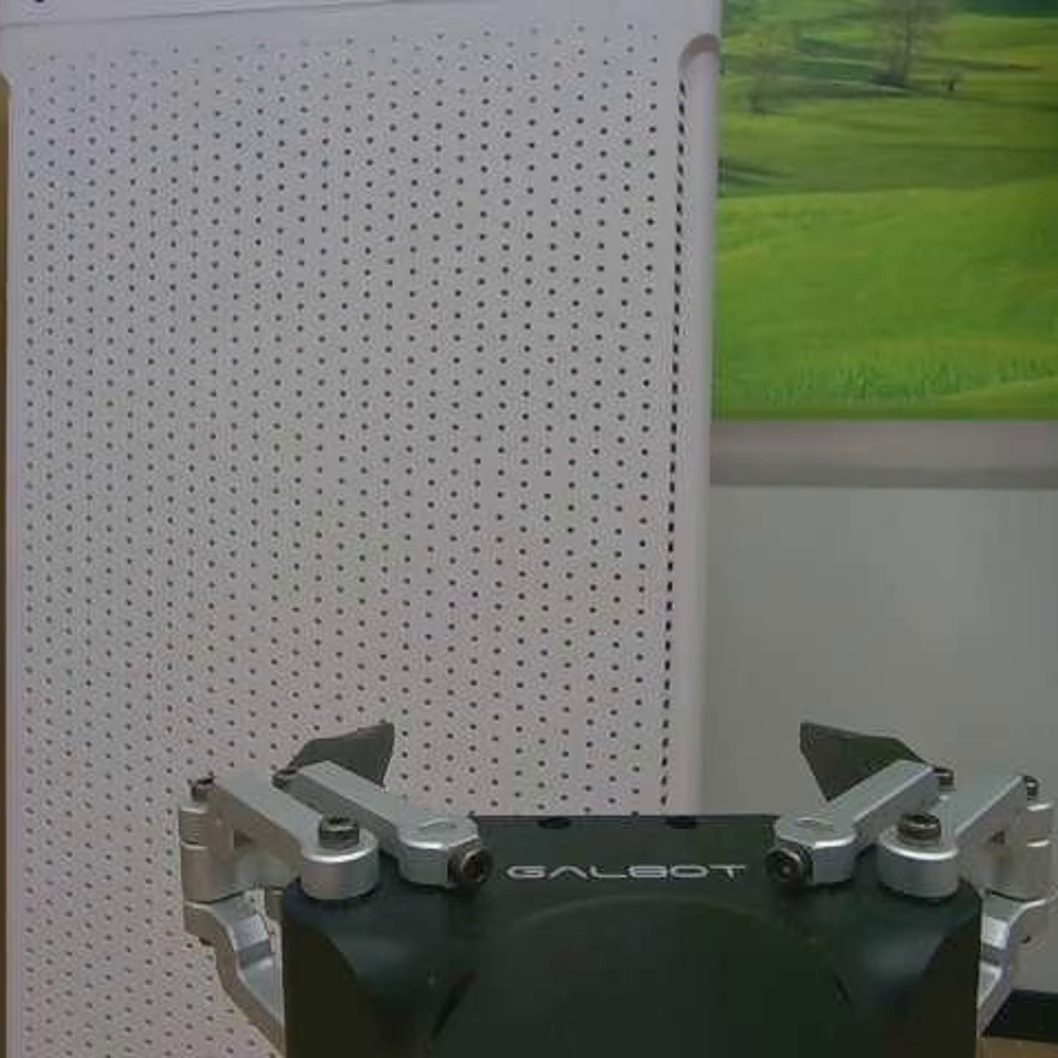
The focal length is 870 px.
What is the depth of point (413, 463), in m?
0.632
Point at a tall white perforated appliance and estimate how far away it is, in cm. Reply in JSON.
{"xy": [362, 263], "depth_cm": 63.2}
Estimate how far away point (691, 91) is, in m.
0.603
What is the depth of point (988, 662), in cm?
108.2
